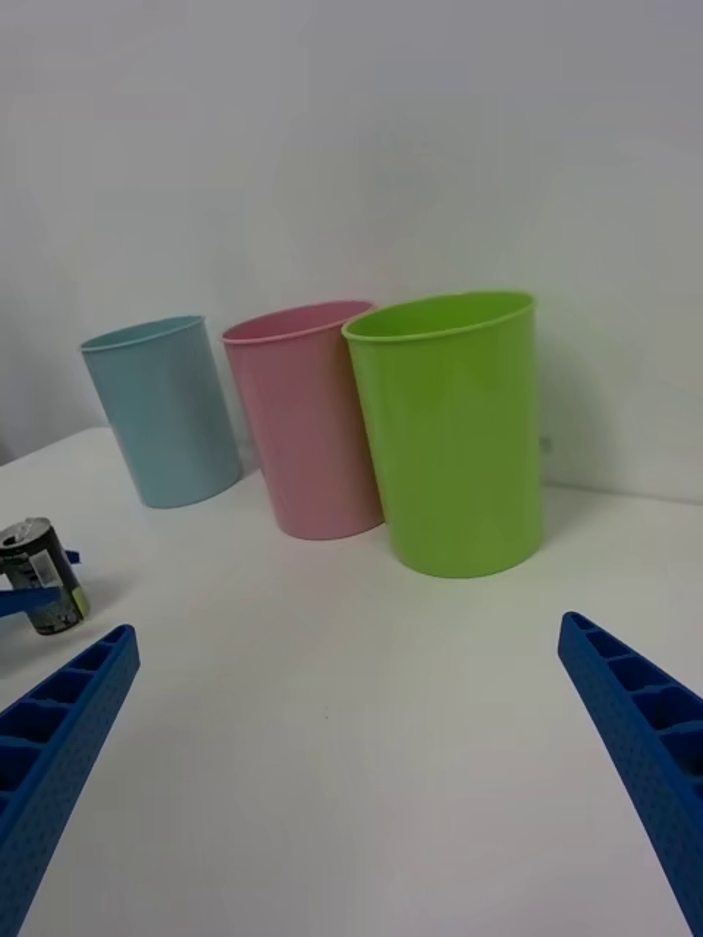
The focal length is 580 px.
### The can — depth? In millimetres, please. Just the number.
510

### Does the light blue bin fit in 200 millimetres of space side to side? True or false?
True

